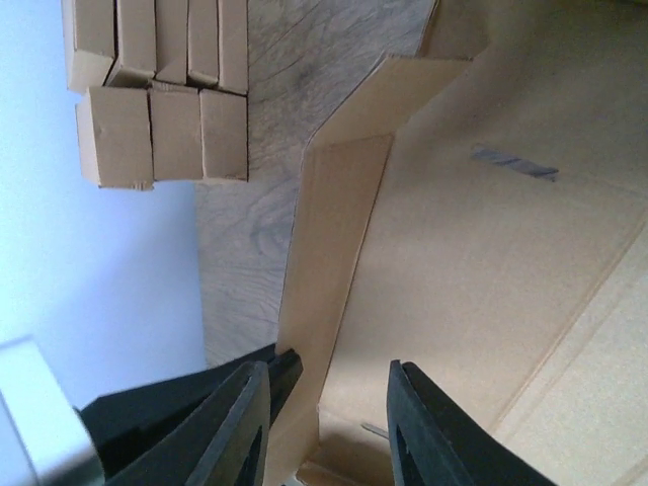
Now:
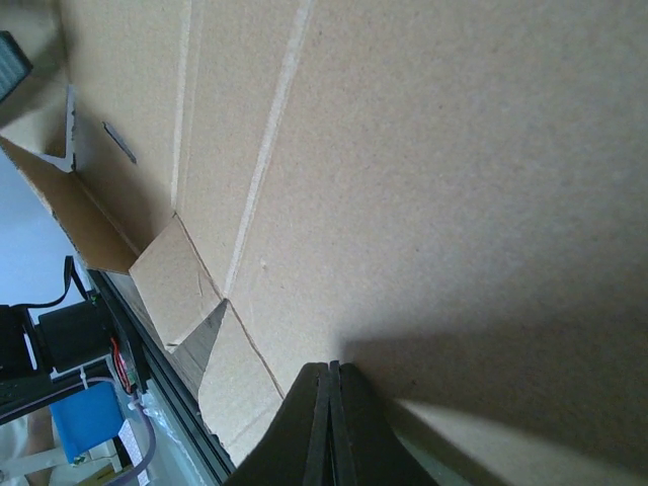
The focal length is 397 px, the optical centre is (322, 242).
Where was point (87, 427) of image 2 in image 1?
out of view
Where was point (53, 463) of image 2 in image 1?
out of view
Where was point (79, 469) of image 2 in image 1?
out of view
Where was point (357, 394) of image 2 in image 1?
on the gripper
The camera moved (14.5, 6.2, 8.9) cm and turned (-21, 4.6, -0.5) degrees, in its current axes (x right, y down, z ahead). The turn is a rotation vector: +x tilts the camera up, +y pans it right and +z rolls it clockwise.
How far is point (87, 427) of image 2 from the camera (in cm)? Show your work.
In image 1: out of view, so can't triangulate
Depth by eye: about 84.1 cm
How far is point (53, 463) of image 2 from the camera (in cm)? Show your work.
In image 1: out of view, so can't triangulate
Depth by eye: about 103.5 cm
